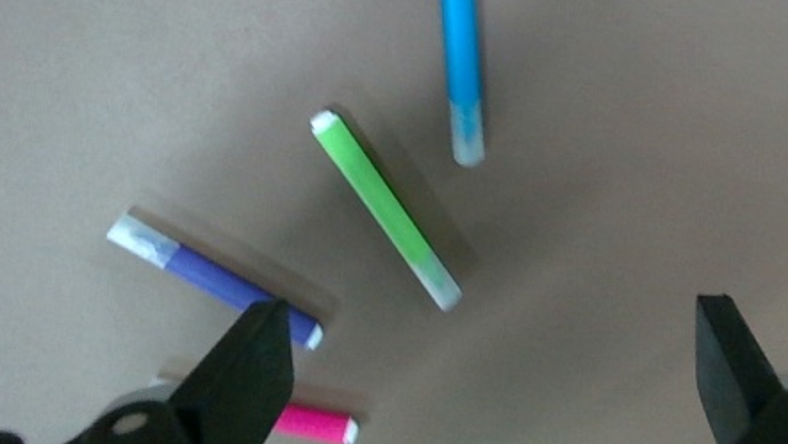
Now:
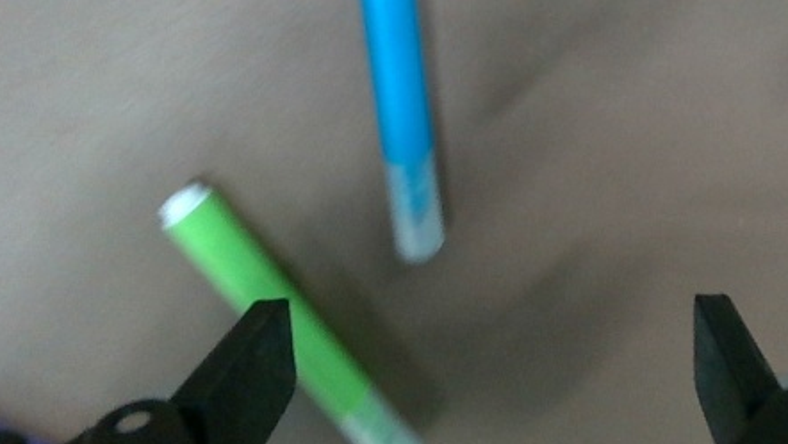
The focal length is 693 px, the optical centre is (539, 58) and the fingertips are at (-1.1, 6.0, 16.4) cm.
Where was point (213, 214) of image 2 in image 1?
[340, 128]
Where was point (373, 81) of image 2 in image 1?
[445, 53]
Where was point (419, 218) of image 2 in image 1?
[469, 139]
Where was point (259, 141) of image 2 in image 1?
[367, 76]
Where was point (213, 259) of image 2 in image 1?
[338, 160]
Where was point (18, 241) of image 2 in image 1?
[220, 137]
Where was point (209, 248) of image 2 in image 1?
[336, 152]
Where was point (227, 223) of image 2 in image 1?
[346, 136]
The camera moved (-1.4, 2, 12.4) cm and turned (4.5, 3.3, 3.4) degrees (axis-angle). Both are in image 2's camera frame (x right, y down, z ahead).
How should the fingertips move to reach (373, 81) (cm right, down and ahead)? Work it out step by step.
In image 1: (445, 53)
Lens distortion: small
Corrected for the turn = (445, 53) rotated by (-4.5, -3.3, -3.4) degrees = (405, 115)
Disparity in y = 115 − 81 = 34 px
Pixels from centre = 115 − 58 = 57 px
Depth = (focal length × move down − pixels from centre × move ahead) / disparity = (693 × 2 − 57 × 12.4) / 34 = (1386 − 706.8) / 34 = 679.2 / 34 = 20.0 cm
Right of the camera = (x − centre x) × depth / focal length = (373 − 539) × 20.0 / 693 = -4.8 cm
Down from the camera = (y − centre y) × depth / focal length = (81 − 58) × 20.0 / 693 = 0.7 cm
From the fingertips = (right, down, depth) − fingertips = (-4.8, 0.7, 20.0) − (-1.1, 6.0, 16.4) = (-3.7, -5.3, 3.6) cm
Would the fingertips close on that exact spot? no
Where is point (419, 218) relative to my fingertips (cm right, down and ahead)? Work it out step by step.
In image 1: (469, 139)
Lens distortion: small
Corrected for the turn = (469, 139) rotated by (-4.5, -3.3, -3.4) degrees = (434, 201)
Disparity in y = 201 − 218 = -17 px
Pixels from centre = 201 − 58 = 143 px
Depth = (focal length × move down − pixels from centre × move ahead) / disparity = (693 × 2 − 143 × 12.4) / (-17) = (1386 − 1773.2) / (-17) = -387.2 / (-17) = 22.8 cm
Right of the camera = (x − centre x) × depth / focal length = (419 − 539) × 22.8 / 693 = -3.9 cm
Down from the camera = (y − centre y) × depth / focal length = (218 − 58) × 22.8 / 693 = 5.3 cm
From the fingertips = (right, down, depth) − fingertips = (-3.9, 5.3, 22.8) − (-1.1, 6.0, 16.4) = (-2.8, -0.7, 6.4) cm
Would the fingertips close on that exact spot? no
